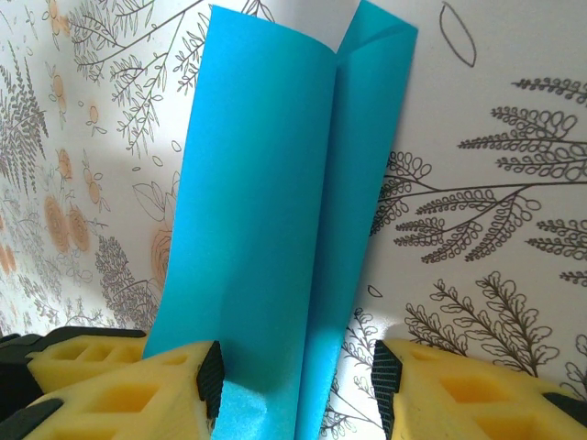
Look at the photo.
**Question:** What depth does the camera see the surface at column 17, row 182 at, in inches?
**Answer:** 11.2 in

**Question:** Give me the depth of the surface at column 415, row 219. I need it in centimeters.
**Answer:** 8.0 cm

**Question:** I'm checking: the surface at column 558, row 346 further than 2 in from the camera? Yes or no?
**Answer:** yes

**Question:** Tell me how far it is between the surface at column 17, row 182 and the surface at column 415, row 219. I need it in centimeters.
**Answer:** 32.5 cm

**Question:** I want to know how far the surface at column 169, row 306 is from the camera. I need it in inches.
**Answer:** 3.9 in

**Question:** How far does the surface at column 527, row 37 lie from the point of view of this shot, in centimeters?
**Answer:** 6.0 cm

